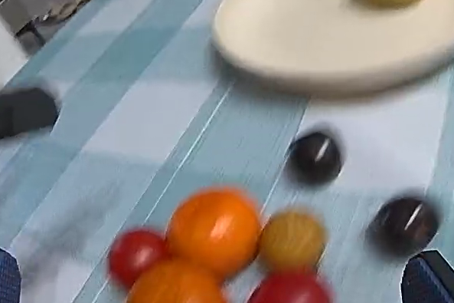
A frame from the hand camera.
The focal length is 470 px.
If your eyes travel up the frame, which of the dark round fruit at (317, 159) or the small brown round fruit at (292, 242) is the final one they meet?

The dark round fruit.

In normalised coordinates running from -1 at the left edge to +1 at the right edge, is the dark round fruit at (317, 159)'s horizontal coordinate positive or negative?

Positive.

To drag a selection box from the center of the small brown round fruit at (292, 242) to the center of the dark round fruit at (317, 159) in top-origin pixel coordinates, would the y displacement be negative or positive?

Negative.

